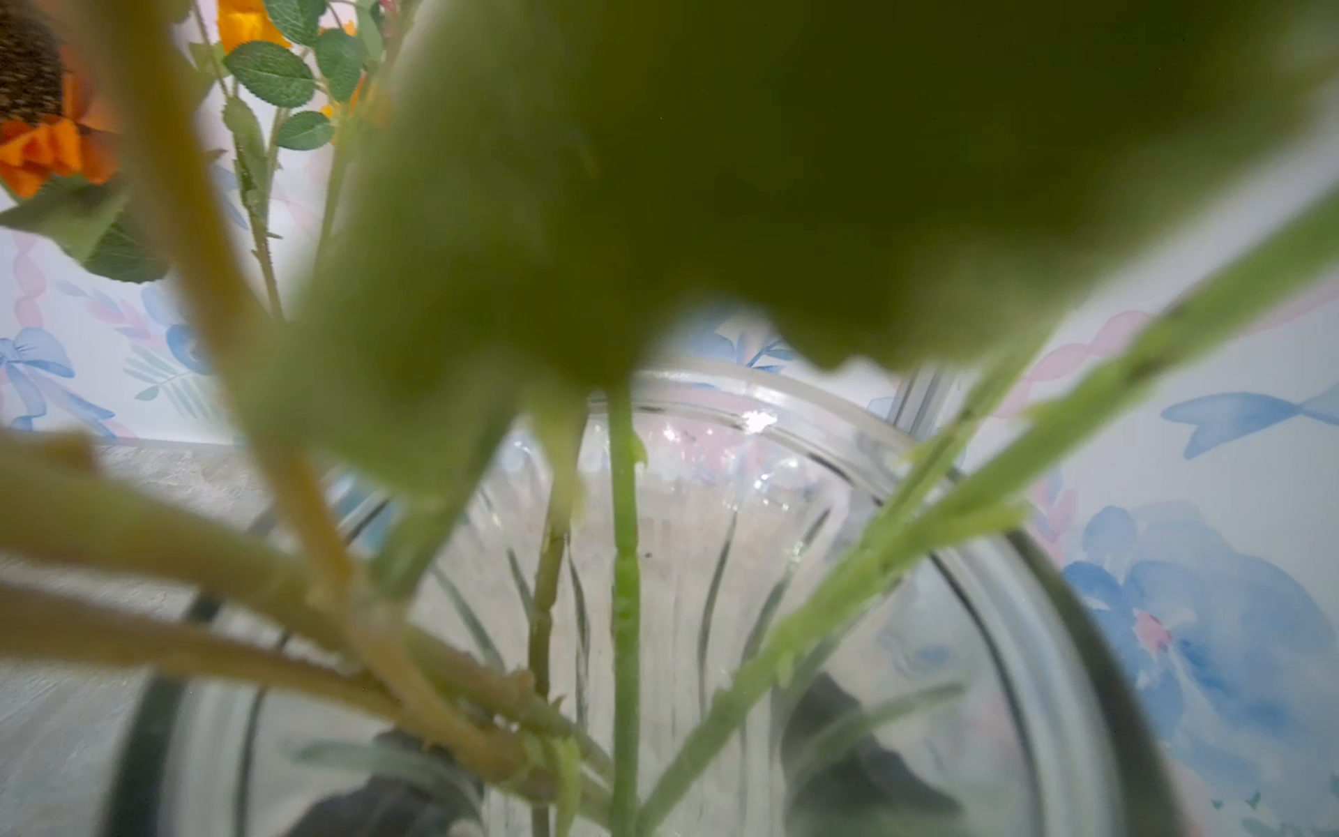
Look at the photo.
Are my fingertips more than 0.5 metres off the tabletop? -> No
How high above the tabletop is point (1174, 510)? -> Approximately 0.183 metres
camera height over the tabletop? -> Approximately 0.380 metres
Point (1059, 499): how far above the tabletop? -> Approximately 0.133 metres
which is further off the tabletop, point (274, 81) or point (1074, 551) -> Point (274, 81)
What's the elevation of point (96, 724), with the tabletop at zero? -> Approximately 0.000 metres
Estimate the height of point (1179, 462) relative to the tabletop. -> Approximately 0.206 metres
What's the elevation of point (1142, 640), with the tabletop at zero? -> Approximately 0.109 metres
